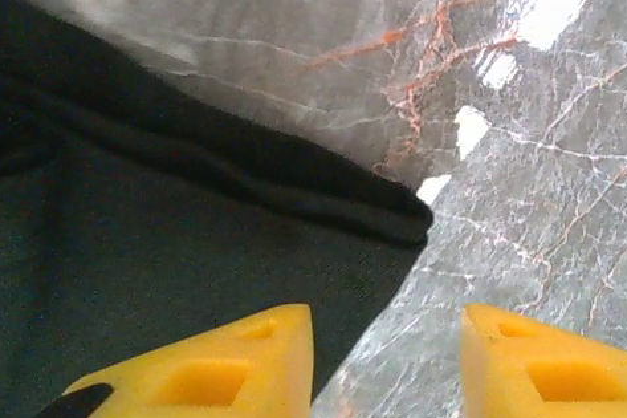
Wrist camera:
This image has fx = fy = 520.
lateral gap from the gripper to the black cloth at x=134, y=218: 4.9 cm to the left.
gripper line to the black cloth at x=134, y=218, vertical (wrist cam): 1.4 cm up.
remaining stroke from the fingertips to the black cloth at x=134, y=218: 1.5 cm.
